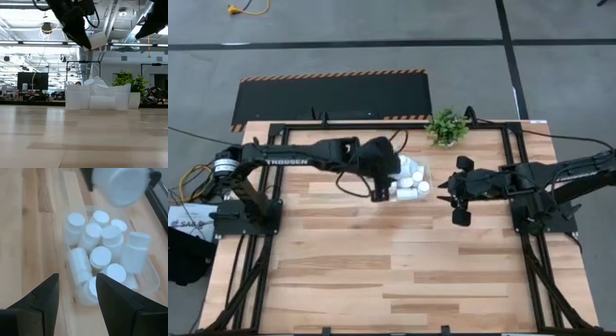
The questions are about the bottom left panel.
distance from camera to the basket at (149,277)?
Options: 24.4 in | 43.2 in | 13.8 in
13.8 in
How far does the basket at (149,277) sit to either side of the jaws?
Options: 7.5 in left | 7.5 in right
7.5 in right
